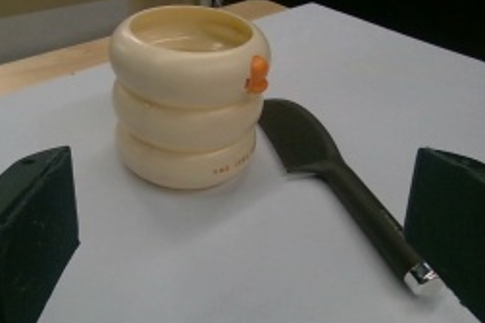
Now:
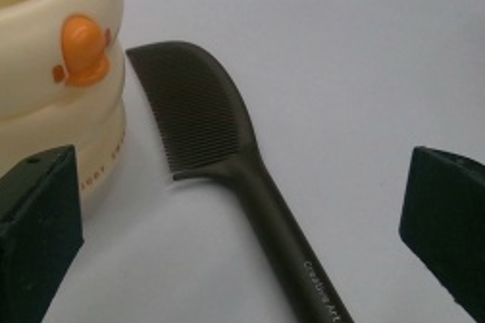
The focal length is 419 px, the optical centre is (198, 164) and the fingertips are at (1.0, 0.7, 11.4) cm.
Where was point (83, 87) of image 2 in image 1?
[255, 94]
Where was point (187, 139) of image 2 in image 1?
[293, 150]
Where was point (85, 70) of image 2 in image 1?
[258, 84]
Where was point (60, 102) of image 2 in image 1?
[237, 105]
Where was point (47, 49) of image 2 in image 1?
[242, 70]
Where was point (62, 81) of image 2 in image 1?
[247, 88]
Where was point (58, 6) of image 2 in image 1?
[249, 52]
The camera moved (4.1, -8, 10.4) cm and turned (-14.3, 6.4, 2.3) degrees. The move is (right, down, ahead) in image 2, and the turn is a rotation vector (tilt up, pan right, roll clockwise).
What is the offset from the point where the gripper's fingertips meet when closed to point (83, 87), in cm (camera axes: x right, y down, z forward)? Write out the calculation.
Match in image 1: (255, 94)
Lens distortion: small
With the camera's turn undone = (255, 94) rotated by (14.3, -6.4, -2.3) degrees = (205, -21)
Disparity in x = 205 - 83 = 122 px
Pixels from centre = 205 - 198 = 7 px
Depth = (focal length · move right - pixels from centre · move ahead) / disparity = (419 · 4.1 - 7 · 10.4) / 122 = (1717.9 - 72.8) / 122 = 1645.1 / 122 = 13.5 cm
Right of the camera = (x - centre x) · depth / focal length = (83 - 198) · 13.5 / 419 = -3.7 cm
Down from the camera = (y - centre y) · depth / focal length = (87 - 164) · 13.5 / 419 = -2.5 cm
Offset = (right, down, depth) - fingertips = (-3.7, -2.5, 13.5) - (1.0, 0.7, 11.4) = (-4.7, -3.2, 2.1) cm
Would closing now pinch that exact spot? no
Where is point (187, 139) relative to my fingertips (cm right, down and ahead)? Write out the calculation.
Match in image 1: (293, 150)
Lens distortion: small
With the camera's turn undone = (293, 150) rotated by (14.3, -6.4, -2.3) degrees = (245, 40)
Disparity in y = 40 - 139 = -99 px
Pixels from centre = 40 - 164 = -124 px
Depth = (focal length · move down - pixels from centre · move ahead) / disparity = (419 · (-8) - (-124) · 10.4) / (-99) = (-3352 - (-1289.6)) / (-99) = -2062.4 / (-99) = 20.8 cm
Right of the camera = (x - centre x) · depth / focal length = (187 - 198) · 20.8 / 419 = -0.5 cm
Down from the camera = (y - centre y) · depth / focal length = (139 - 164) · 20.8 / 419 = -1.2 cm
Offset = (right, down, depth) - fingertips = (-0.5, -1.2, 20.8) - (1.0, 0.7, 11.4) = (-1.5, -1.9, 9.4) cm
Would closing now pinch that exact spot? no
